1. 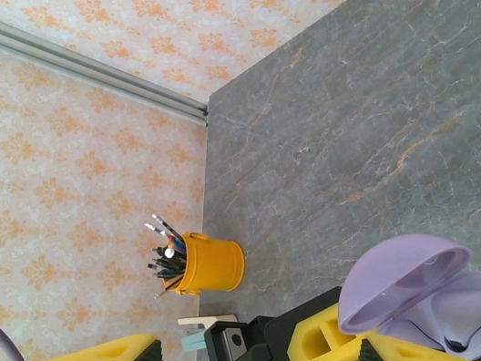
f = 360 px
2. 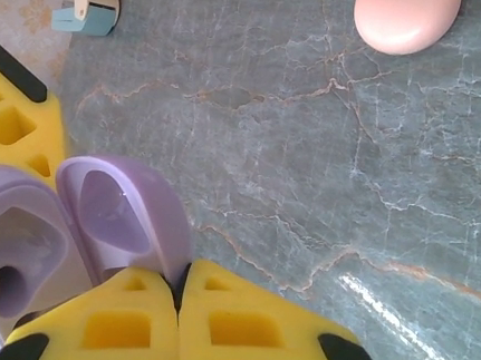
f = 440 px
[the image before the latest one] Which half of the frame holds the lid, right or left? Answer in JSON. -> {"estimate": "right"}
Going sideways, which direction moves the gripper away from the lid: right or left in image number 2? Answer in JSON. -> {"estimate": "right"}
